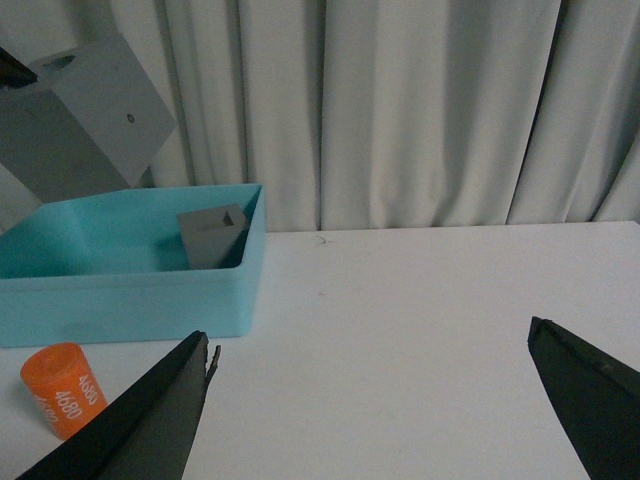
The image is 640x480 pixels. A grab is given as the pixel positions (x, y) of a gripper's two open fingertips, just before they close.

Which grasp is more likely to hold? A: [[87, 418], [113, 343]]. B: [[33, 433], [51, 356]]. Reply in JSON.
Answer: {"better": "B", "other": "slips"}

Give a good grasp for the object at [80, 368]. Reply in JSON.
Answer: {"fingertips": [[20, 409], [103, 364]]}

